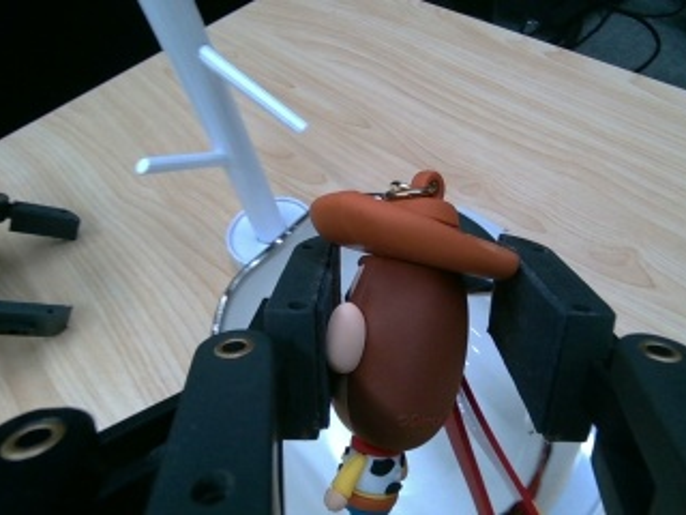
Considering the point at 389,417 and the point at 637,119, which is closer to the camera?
the point at 389,417

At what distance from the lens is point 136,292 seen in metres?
0.314

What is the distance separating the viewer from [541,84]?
35.7cm

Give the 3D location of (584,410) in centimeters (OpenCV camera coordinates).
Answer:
(4.1, 2.6, 7.6)

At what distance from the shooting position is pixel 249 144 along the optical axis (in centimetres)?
24.7

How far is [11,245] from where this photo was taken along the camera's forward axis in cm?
36.4

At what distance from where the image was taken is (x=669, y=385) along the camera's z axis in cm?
5.9

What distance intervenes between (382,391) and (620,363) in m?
0.040

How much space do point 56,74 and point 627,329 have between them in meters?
0.714

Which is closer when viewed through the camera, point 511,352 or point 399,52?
point 511,352

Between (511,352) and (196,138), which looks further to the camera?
(196,138)

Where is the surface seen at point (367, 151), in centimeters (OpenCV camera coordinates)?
(1.9, -8.0, 34.9)

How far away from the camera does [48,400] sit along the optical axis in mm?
279

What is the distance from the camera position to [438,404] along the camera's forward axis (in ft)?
0.291

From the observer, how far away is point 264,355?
70 millimetres

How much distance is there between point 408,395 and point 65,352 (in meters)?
0.280

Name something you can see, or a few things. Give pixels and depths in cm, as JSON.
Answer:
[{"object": "cowboy figure keychain", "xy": [399, 331], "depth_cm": 8.6}, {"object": "shiny white bowl", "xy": [232, 288], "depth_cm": 18.6}]

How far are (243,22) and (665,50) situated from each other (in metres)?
1.384
